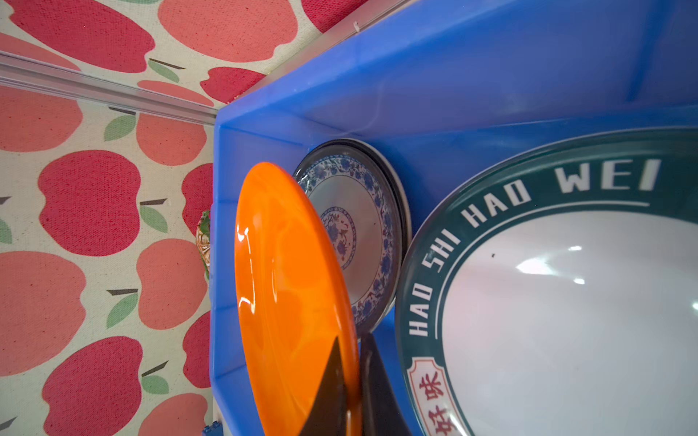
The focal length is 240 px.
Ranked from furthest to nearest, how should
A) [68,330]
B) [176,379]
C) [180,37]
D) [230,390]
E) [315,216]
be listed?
[176,379]
[68,330]
[180,37]
[230,390]
[315,216]

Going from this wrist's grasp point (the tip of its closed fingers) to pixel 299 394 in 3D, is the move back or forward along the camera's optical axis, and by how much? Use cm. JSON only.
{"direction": "forward", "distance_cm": 5.1}

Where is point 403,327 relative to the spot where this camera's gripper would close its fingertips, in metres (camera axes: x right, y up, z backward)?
(0.033, -0.020, -0.060)

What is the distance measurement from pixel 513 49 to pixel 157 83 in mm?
587

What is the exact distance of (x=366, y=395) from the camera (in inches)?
2.57

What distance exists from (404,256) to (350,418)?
0.322 ft

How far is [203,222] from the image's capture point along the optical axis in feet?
1.63

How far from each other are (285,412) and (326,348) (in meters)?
0.06

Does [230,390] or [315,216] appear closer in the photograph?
[315,216]

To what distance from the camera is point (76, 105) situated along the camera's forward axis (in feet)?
1.45

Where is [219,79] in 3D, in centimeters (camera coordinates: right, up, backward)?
(-23.3, 21.1, -42.7)

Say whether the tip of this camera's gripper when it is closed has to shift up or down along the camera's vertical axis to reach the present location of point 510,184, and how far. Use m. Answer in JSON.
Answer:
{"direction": "up", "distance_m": 0.061}

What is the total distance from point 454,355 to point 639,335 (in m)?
0.08

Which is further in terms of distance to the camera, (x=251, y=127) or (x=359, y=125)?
(x=251, y=127)

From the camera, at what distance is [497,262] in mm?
127

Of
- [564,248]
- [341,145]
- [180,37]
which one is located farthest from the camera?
[180,37]

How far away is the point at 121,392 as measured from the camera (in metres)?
0.49

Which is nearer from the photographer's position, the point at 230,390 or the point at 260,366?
the point at 260,366

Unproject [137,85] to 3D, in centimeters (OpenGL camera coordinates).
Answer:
(-40.7, 21.8, -46.0)

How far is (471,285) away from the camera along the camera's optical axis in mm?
135

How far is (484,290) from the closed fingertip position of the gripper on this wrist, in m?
0.08

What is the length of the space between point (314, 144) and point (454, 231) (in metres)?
0.17

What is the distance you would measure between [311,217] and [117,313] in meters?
0.64

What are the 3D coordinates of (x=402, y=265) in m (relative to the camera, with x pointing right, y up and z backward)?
(0.031, -0.033, -0.152)

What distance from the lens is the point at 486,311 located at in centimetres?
13.2

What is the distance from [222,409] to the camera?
0.21 meters

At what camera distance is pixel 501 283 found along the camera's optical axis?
126 millimetres
